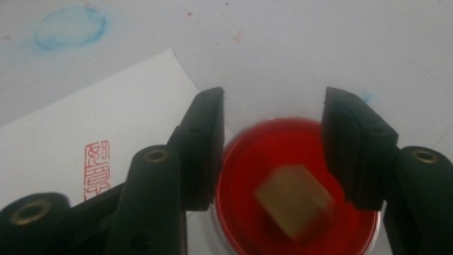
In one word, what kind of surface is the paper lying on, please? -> Table
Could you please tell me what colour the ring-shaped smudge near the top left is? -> The ring-shaped smudge is light blue.
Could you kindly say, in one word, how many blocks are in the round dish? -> One
How wide does the tan stamp block at (295,200) measure? -> 26 millimeters.
The red stamp imprint at (97,170) — depth? -> 145 millimeters.
